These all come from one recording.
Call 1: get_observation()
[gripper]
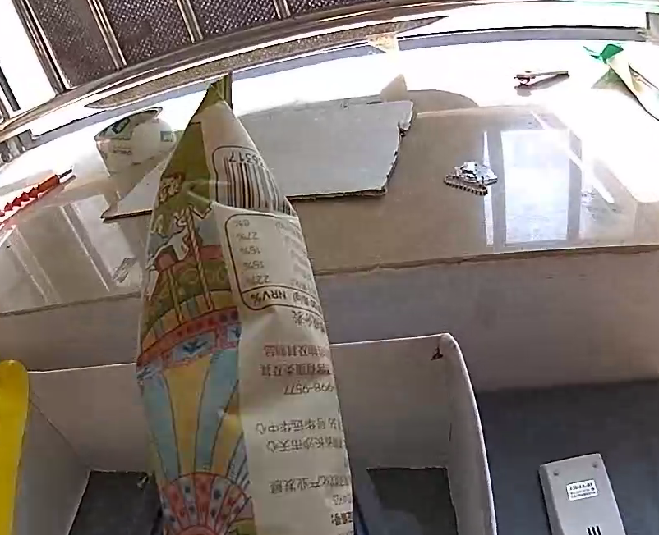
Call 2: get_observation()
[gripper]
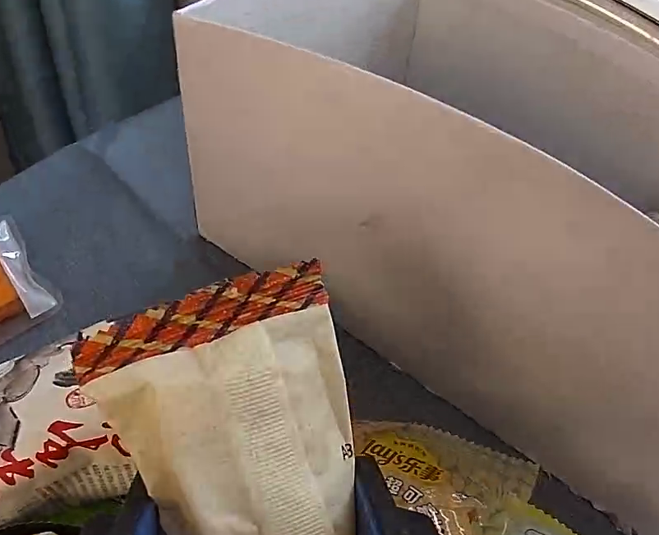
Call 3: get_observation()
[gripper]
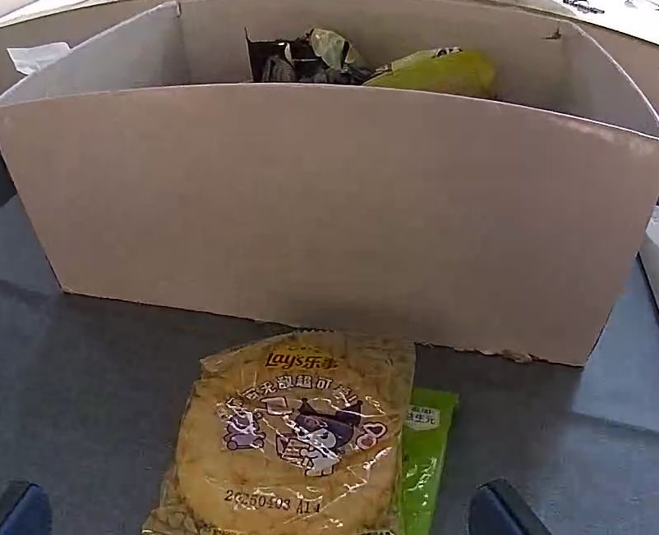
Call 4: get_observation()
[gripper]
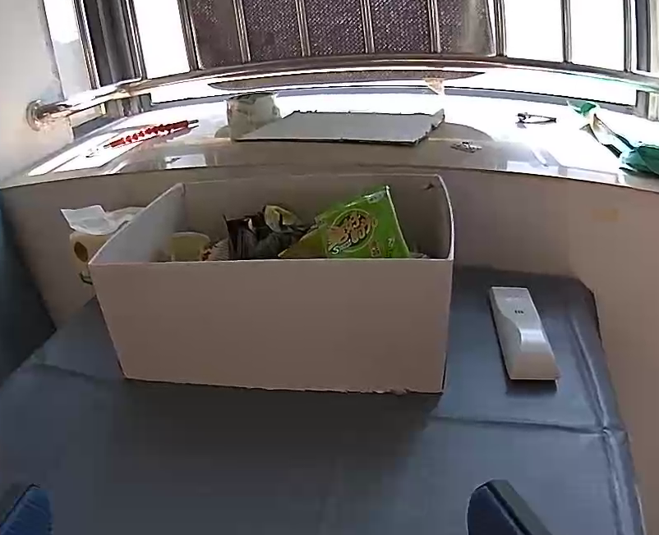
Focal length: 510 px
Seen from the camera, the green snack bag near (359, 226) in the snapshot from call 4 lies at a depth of seventeen inches.
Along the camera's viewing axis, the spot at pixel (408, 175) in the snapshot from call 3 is seven inches out.
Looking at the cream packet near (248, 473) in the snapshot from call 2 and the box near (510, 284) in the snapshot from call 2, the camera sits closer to the cream packet.
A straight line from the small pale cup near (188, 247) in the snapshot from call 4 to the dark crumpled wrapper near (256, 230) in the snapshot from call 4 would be three inches long.
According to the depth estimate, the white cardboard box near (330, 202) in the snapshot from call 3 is eight inches from the camera.
